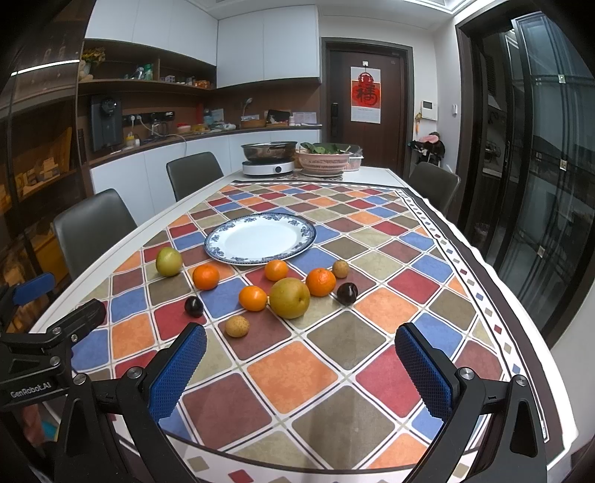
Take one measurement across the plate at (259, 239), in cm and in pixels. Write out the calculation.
Actual span ~ 21.5 cm
Opposite edges: (204, 249), (315, 228)
Span in the image = sqrt((315 - 204)**2 + (249 - 228)**2) = 113 px
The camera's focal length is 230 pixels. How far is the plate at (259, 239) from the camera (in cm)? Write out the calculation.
Depth = focal length * actual span / span in the image = 230 * 21.5 / 113 = 43.8 cm
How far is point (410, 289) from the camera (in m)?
0.31
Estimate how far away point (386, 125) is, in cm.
208.7
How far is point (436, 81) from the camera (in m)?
1.56
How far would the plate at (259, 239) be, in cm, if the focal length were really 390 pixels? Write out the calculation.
Depth = focal length * actual span / span in the image = 390 * 21.5 / 113 = 74.2 cm
